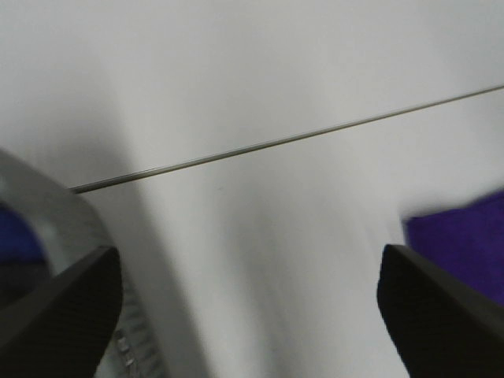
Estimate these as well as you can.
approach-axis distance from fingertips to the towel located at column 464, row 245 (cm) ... 19.9
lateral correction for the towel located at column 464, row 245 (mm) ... right 193
